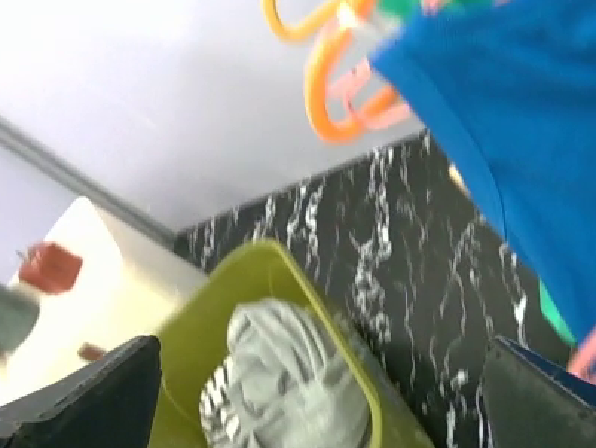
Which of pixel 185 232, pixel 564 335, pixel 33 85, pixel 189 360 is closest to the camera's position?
pixel 564 335

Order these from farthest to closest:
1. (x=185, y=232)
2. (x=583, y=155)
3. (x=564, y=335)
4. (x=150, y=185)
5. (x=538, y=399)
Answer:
1. (x=185, y=232)
2. (x=150, y=185)
3. (x=564, y=335)
4. (x=583, y=155)
5. (x=538, y=399)

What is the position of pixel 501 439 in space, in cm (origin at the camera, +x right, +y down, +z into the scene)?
(4.6, 4.9, 12.6)

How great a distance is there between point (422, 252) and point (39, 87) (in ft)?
2.139

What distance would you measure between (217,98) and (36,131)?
35.1 cm

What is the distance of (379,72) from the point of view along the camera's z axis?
0.348 meters

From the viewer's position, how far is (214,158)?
1.041m

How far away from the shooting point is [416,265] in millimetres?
773

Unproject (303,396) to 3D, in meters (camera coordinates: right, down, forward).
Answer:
(0.006, 0.181, 0.599)

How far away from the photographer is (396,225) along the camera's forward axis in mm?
840

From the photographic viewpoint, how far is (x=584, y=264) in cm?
41.0

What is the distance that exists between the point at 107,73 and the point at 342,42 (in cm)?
65.2

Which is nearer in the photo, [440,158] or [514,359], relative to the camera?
[514,359]

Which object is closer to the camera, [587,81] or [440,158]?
[587,81]

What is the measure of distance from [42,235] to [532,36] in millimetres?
929

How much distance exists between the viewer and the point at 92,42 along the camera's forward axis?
865mm

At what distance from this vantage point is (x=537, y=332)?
0.610m

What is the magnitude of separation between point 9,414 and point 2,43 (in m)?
0.929

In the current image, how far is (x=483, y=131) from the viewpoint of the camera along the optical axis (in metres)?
0.363

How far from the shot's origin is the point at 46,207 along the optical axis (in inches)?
41.69

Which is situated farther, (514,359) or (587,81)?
(587,81)

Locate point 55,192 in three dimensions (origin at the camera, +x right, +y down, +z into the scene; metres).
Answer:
(-0.440, -0.055, 1.083)

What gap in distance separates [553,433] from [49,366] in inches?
30.87
